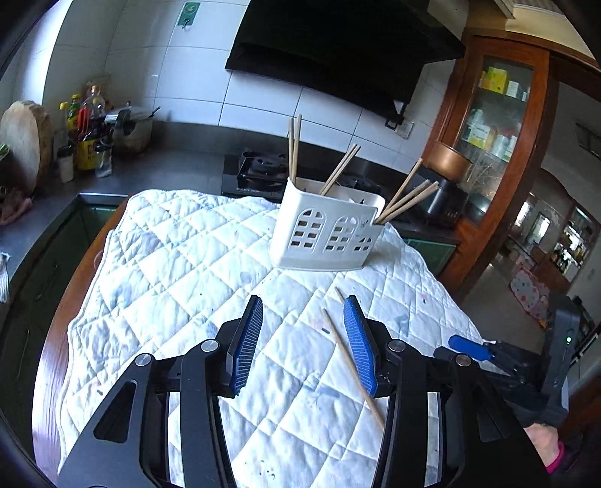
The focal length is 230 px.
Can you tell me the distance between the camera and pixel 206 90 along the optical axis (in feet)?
2.55

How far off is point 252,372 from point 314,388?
0.07 metres

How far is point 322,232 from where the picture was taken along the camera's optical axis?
0.37 metres

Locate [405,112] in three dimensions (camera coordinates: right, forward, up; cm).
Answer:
(57.9, 106.7, 73.5)

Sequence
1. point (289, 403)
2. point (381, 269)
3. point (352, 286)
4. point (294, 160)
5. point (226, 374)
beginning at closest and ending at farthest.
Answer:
point (226, 374) → point (289, 403) → point (294, 160) → point (352, 286) → point (381, 269)

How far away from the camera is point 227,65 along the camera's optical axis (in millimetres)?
685

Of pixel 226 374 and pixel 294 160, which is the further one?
pixel 294 160

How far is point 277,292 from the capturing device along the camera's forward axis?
13.54 inches

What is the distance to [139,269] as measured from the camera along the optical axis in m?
0.29

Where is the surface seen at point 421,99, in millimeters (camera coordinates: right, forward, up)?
(688, 1029, 833)

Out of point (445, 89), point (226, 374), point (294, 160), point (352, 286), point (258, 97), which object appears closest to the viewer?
point (226, 374)

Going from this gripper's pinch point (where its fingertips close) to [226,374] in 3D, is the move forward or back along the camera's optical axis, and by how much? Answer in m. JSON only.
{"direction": "back", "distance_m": 0.064}

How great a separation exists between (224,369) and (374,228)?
1.253ft

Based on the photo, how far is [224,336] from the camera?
0.273 ft

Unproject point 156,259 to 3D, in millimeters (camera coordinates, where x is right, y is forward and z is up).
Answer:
(-234, 315, -26)

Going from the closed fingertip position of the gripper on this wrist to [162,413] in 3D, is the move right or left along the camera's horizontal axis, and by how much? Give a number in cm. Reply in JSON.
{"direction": "left", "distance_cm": 4.9}

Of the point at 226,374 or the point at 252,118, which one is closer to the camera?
the point at 226,374

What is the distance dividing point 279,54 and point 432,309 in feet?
3.39

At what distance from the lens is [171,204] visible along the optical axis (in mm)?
450

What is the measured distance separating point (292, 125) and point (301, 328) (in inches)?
11.58

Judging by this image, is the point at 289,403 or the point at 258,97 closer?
the point at 289,403

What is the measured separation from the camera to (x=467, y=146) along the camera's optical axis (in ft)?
3.29

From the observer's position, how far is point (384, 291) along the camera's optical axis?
428 millimetres

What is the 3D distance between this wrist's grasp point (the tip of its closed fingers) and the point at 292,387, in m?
0.16

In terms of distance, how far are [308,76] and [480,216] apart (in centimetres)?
109.0

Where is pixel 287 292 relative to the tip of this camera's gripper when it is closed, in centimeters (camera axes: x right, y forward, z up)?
(-2.5, 22.2, -4.1)

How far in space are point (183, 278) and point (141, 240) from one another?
117 mm
